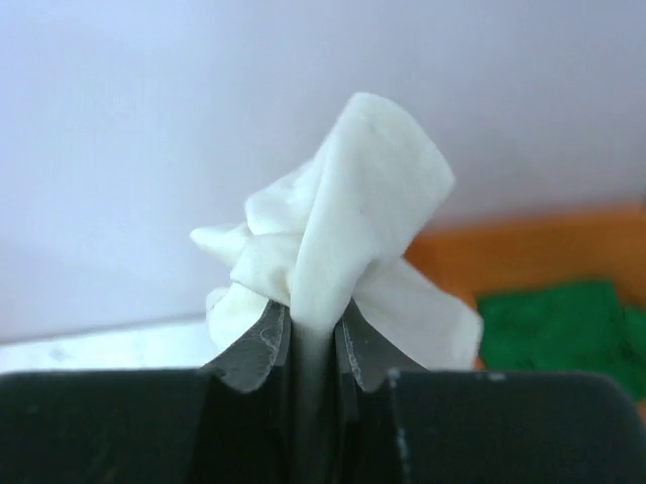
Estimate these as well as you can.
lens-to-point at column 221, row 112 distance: 303 mm.
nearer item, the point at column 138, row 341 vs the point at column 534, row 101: The point at column 534, row 101.
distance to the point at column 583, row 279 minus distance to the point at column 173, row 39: 193 mm.
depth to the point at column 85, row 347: 679 mm.
